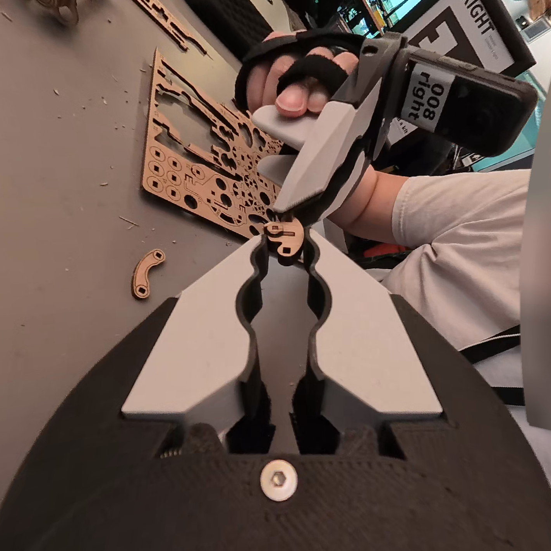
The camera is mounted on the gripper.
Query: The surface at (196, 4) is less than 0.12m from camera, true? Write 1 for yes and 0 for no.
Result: 0
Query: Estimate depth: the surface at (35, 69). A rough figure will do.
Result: Approx. 0.16m.
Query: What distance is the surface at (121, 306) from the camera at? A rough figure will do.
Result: Approx. 0.15m.
